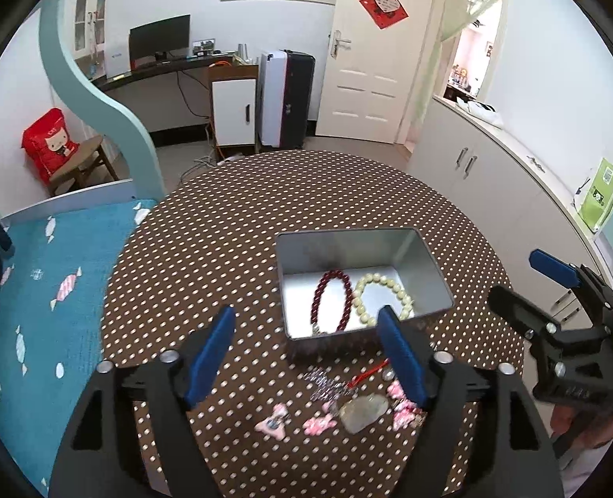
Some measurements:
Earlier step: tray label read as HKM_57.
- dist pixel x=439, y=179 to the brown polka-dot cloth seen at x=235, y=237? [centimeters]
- Straight line: 116.1 cm.
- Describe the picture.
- Black gripper fingers with blue tips reach over a dotted brown table covering where a grey open box holds two beaded loops, with small trinkets in front and a room behind.
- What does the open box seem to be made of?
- Grey metal or shiny plastic
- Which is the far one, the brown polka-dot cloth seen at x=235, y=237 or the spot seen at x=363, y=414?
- The farther one is the brown polka-dot cloth.
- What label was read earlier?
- HKM_57
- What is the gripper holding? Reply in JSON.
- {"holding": null}
